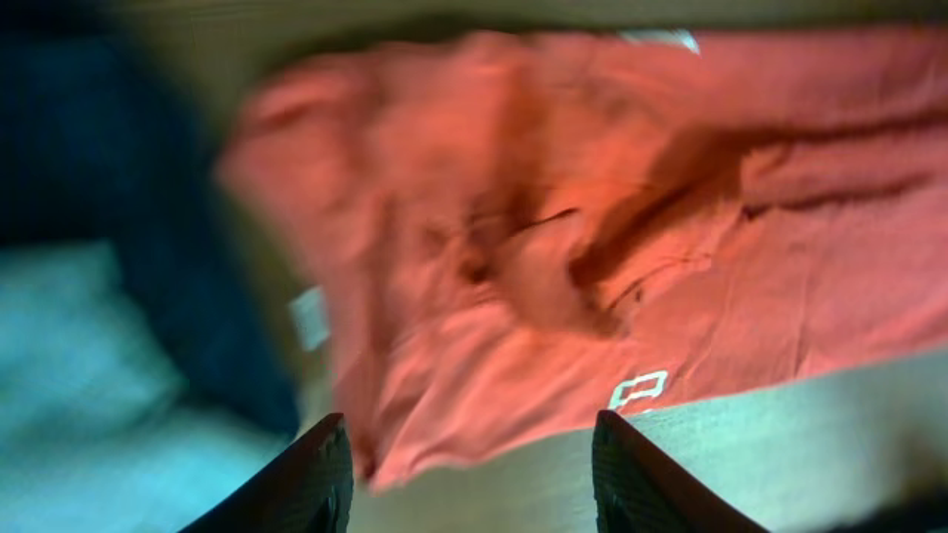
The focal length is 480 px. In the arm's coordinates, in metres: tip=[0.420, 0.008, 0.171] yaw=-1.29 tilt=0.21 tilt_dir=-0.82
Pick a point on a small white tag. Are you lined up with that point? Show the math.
Small white tag: pixel (308, 316)
Spot straight below the gripper: (411, 214)
Gap right in the picture ≈ -0.059 m
Gap up in the picture ≈ -0.055 m
Picture right, in the arm's axes = (cos(yaw), sin(yaw)) = (cos(-1.29), sin(-1.29)) = (0.277, -0.961)
Picture up, in the arm's axes = (-sin(yaw), cos(yaw)) = (0.961, 0.277)
Move = gap right × picture right + gap up × picture up = -0.059 × (0.277, -0.961) + (-0.055) × (0.961, 0.277) = (-0.069, 0.041) m
Target = tip + move = (0.420, 0.008) + (-0.069, 0.041) = (0.351, 0.049) m
Distance to move = √((-0.069)² + 0.041²) = 0.080 m
Lined up (within 0.02 m)? 0.080 ≥ 0.02, so no
